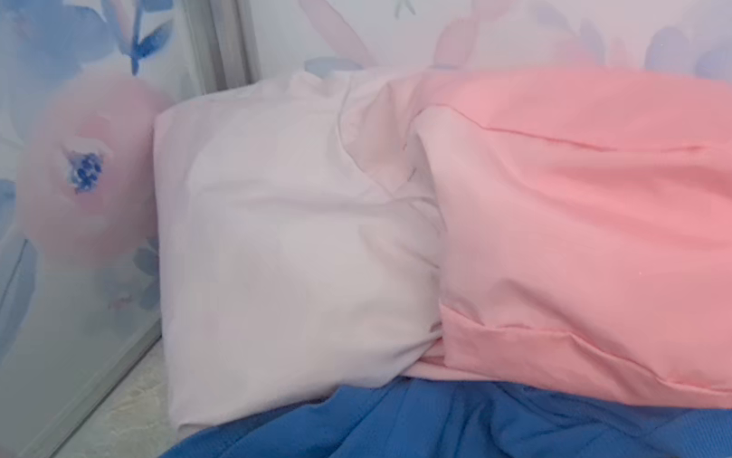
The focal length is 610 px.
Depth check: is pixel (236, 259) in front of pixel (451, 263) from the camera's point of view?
No.

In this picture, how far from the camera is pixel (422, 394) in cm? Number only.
31.4

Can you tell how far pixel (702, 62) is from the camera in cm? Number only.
40.0

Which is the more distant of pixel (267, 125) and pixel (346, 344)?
pixel (267, 125)

